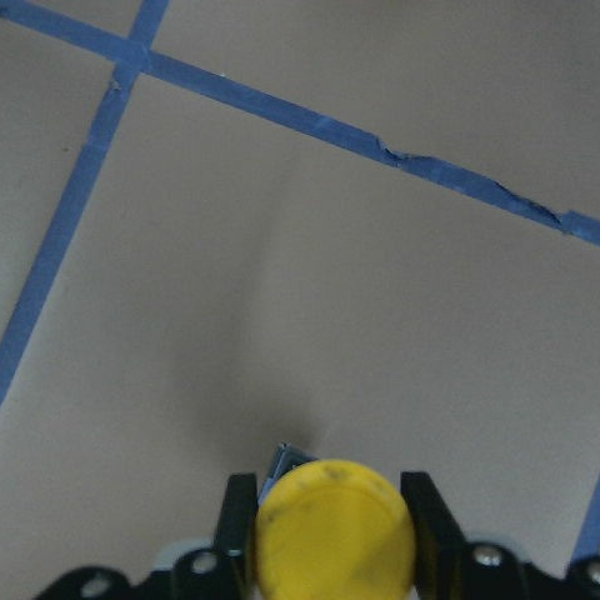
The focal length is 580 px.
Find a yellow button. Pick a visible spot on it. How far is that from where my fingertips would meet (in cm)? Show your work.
Where the fingertips would meet: pixel (328, 510), depth ~ 16.0 cm
Yellow button: pixel (334, 525), depth ~ 13.5 cm
Ahead = object depth - fingertip depth = 13.5 - 16.0 = -2.5 cm
Right of the fingertips ~ 0.0 cm
Down from the fingertips ~ -0.6 cm
Straight-line distance = sqrt(ahead**2 + right**2 + down**2) = sqrt((-2.5)**2 + 0.0**2 + (-0.6)**2) = 2.6 cm
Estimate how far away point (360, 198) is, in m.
0.235
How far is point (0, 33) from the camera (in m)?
0.232
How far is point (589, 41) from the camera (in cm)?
23.8
